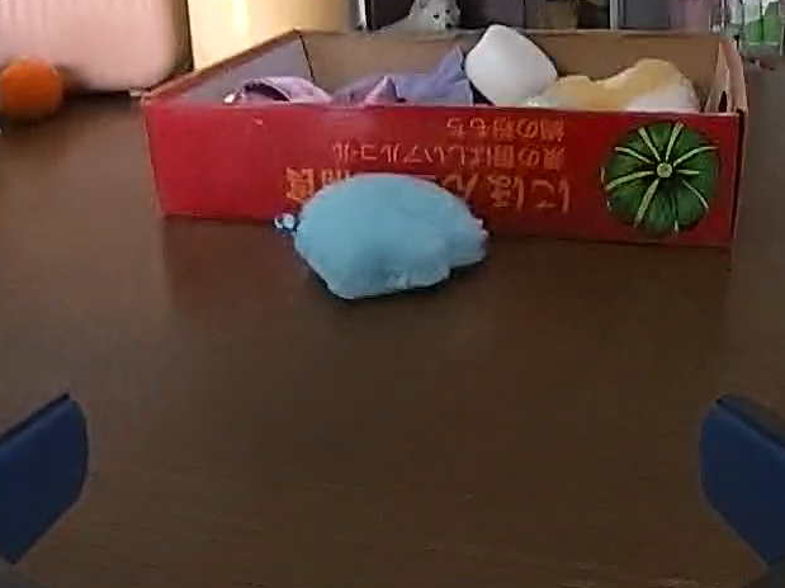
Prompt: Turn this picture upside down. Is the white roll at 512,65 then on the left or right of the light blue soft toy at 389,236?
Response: left

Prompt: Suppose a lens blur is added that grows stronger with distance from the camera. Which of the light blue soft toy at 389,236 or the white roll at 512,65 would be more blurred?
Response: the white roll

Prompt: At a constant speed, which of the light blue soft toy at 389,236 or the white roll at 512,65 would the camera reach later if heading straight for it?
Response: the white roll

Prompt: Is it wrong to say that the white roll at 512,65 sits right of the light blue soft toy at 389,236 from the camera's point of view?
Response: no

